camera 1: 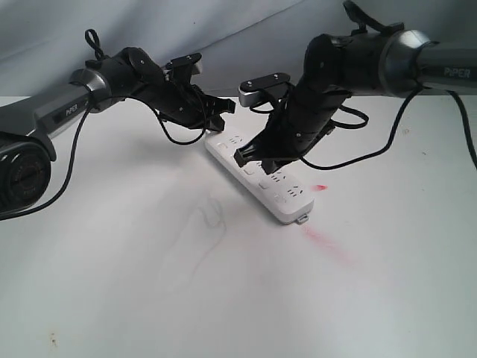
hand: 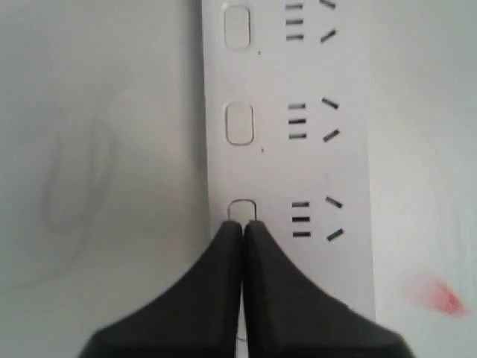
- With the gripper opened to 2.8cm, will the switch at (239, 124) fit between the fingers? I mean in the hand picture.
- yes
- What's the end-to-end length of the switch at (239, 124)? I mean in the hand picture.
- about 1.8cm
